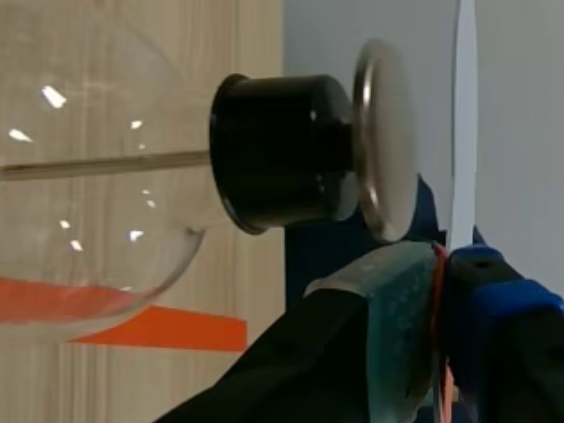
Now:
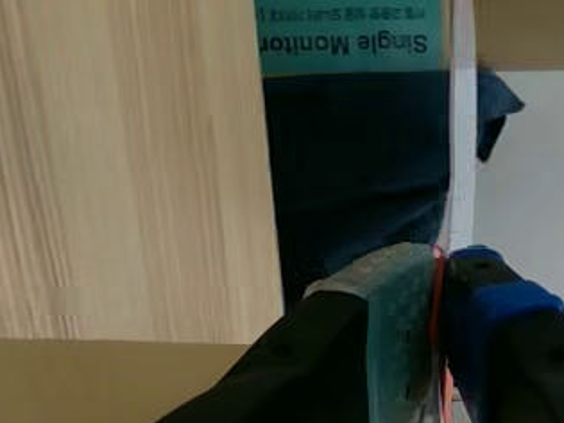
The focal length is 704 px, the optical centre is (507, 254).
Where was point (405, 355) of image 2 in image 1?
on the gripper
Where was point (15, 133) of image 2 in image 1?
out of view
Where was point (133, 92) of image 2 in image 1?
out of view
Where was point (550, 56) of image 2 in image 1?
hidden
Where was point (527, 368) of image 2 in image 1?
on the gripper
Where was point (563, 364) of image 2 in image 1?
on the gripper
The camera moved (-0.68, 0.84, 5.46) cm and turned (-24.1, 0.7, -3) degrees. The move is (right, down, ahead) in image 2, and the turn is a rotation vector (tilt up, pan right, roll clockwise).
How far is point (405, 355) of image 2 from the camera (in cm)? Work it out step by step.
Same point in image 1: it moves with the camera, so can't triangulate
Depth by eye ≈ 10.8 cm
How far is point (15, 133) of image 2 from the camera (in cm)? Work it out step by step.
Same point in image 1: out of view, so can't triangulate
Depth by eye ≈ 23.6 cm
